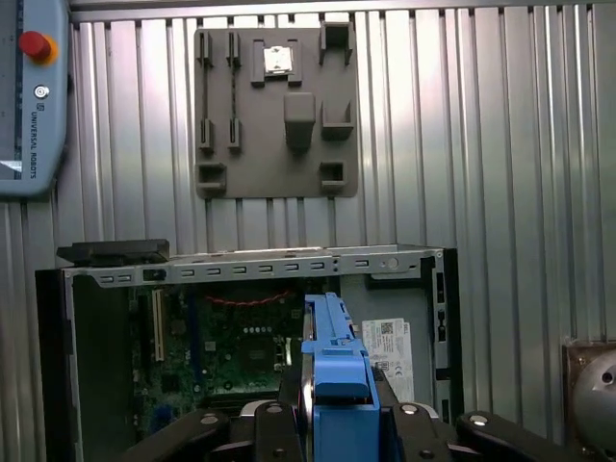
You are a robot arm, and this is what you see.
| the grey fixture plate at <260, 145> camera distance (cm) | 48.7 |
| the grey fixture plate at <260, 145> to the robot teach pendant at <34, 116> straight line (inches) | 10.7 |
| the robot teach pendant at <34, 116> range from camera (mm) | 452 |
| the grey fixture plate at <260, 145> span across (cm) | 20.4 |
